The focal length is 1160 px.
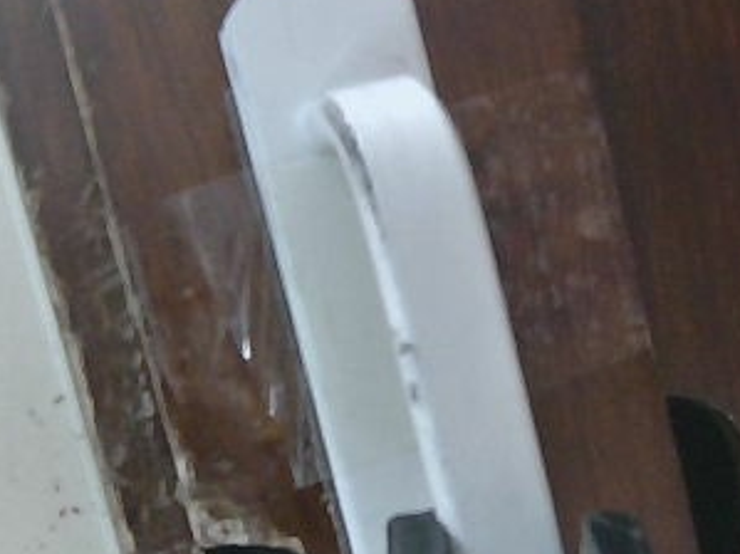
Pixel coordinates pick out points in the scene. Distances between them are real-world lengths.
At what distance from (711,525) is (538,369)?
4.6cm

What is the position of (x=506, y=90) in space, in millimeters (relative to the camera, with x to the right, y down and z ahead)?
(23, -32, 198)

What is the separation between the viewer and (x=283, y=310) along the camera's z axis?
7.42 inches

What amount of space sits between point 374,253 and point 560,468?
6.8cm

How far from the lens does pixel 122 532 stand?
0.189 meters

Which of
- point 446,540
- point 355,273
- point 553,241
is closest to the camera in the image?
point 446,540

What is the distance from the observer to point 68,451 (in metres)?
0.190

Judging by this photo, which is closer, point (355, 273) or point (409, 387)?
point (409, 387)

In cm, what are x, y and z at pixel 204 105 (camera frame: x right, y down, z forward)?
(-2.6, -2.7, 18.6)

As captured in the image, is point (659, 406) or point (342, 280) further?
point (659, 406)

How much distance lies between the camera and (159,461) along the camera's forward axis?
0.187 meters

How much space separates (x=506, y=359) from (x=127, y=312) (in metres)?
0.065

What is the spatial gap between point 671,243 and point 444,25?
0.056 meters

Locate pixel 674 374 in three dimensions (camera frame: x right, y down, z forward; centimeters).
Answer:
(5.5, 1.8, 20.7)

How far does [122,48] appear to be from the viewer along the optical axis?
0.184 m

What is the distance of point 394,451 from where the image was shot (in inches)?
6.94

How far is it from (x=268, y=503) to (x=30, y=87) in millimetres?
76

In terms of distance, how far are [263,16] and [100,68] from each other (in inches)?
1.08

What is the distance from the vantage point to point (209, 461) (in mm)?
189

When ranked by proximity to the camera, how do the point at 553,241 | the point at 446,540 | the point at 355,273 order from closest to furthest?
the point at 446,540
the point at 355,273
the point at 553,241

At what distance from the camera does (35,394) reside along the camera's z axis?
7.40 inches

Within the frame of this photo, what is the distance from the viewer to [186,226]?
0.612 feet
